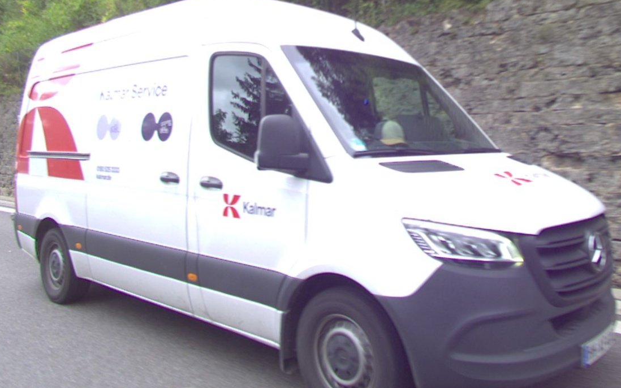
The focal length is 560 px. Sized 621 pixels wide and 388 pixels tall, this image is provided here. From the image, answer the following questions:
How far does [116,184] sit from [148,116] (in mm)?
624

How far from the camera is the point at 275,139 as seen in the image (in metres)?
4.32

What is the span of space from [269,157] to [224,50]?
1.66 meters

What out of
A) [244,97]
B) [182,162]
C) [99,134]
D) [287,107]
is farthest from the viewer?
[244,97]

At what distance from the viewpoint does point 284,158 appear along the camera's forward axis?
13.9 feet

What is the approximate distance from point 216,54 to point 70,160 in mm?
1578

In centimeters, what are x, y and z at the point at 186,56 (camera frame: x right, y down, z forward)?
(-108, -118, 495)

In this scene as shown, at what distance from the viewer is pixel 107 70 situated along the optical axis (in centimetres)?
483

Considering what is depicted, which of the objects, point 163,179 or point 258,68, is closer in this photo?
point 163,179

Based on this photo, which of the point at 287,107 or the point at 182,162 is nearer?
the point at 182,162

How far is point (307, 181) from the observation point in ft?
12.8

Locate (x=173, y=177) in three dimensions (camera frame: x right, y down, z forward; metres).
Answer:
(-0.96, -0.12, 4.09)

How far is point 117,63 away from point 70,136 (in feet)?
2.90

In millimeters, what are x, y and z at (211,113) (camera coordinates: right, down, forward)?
(-704, -563, 4055)

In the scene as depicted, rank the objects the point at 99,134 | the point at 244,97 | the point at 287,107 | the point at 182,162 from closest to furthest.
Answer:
the point at 182,162
the point at 99,134
the point at 287,107
the point at 244,97

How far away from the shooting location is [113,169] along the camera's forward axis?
4628mm

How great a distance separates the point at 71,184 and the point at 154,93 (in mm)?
1309

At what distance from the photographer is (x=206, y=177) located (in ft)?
12.8

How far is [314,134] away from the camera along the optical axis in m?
5.30

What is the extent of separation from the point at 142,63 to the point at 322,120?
5.71 ft

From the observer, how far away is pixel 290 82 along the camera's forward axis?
577cm

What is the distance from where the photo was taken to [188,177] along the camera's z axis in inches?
156

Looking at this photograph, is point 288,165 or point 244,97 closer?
point 288,165
